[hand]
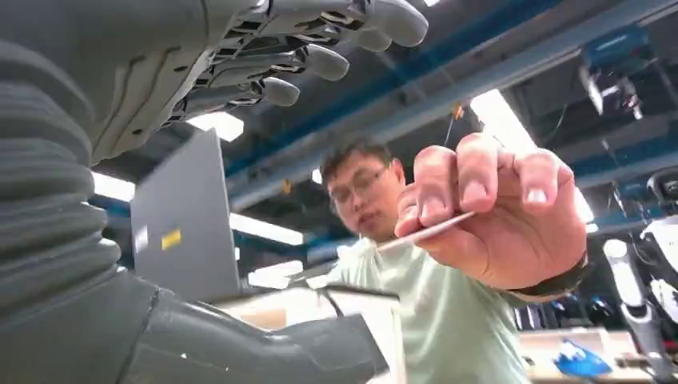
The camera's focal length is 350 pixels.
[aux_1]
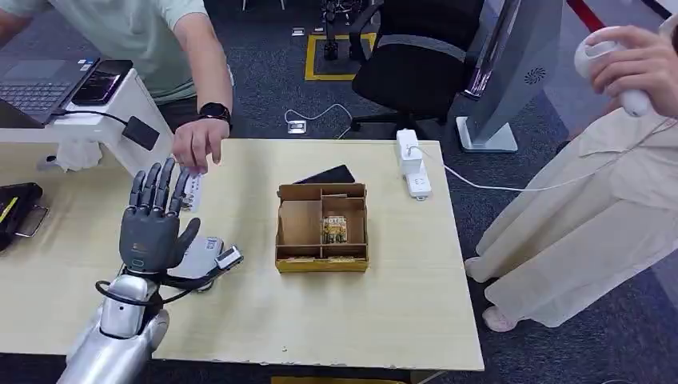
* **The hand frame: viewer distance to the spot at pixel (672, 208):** 1.72 meters.
